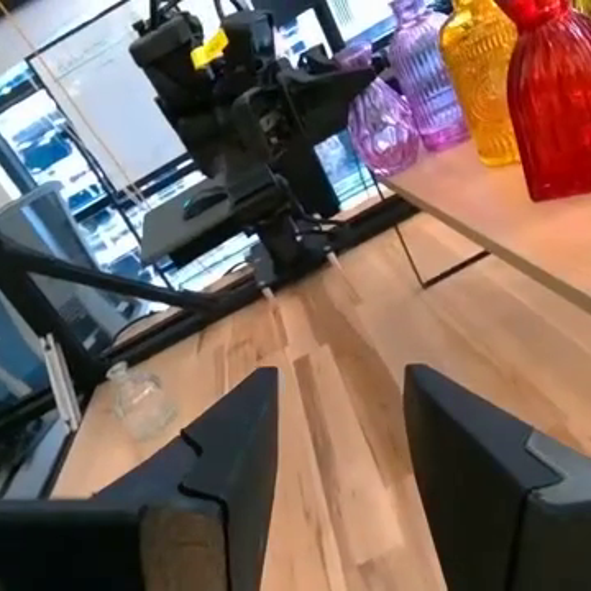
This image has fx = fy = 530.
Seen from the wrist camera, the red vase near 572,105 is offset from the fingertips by 13.0 cm right.
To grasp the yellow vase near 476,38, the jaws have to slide right.
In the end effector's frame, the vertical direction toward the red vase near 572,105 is up.
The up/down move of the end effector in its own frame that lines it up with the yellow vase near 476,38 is 9.2 cm up.
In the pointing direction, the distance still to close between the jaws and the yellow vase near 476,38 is 28.0 cm.
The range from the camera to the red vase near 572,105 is 26.7 cm.
